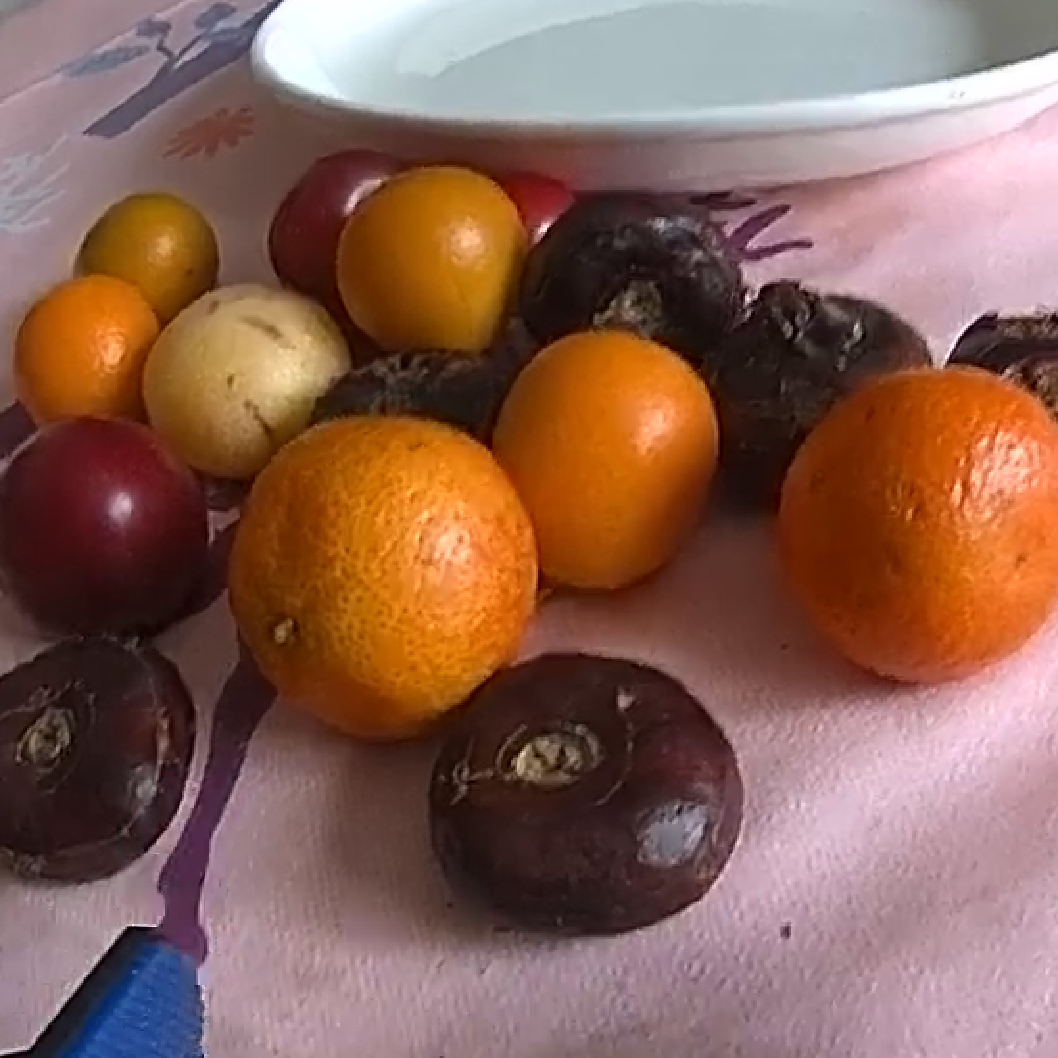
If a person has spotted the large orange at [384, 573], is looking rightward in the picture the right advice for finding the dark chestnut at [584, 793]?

Yes

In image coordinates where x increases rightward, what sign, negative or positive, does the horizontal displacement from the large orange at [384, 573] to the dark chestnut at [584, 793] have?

Positive

